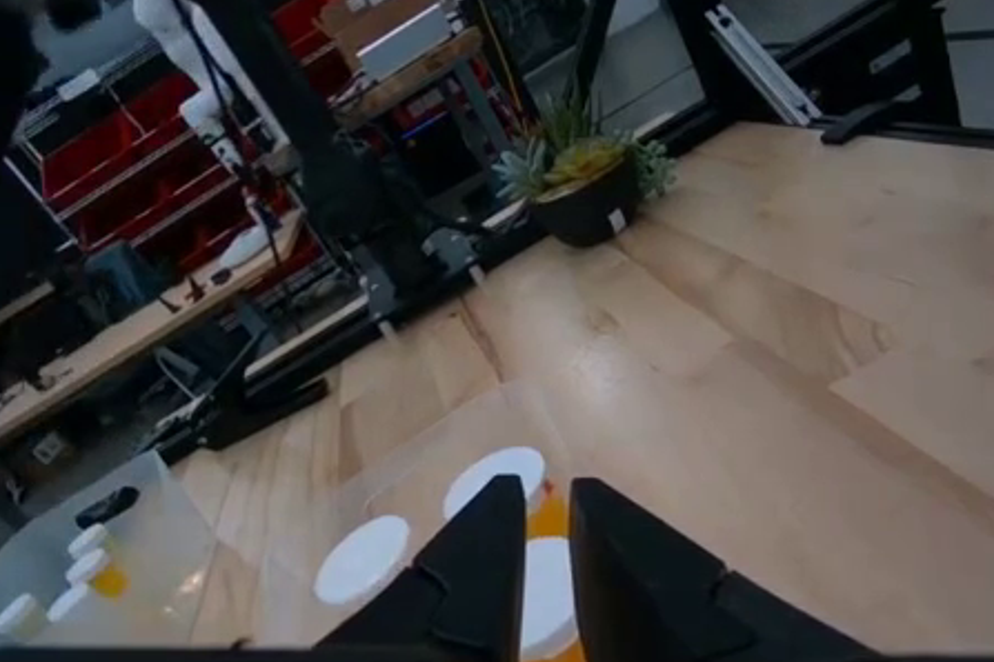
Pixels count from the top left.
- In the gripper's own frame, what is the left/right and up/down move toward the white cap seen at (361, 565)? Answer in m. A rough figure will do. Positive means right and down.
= [-0.06, 0.11]
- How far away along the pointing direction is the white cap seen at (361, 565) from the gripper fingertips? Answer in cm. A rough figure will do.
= 15
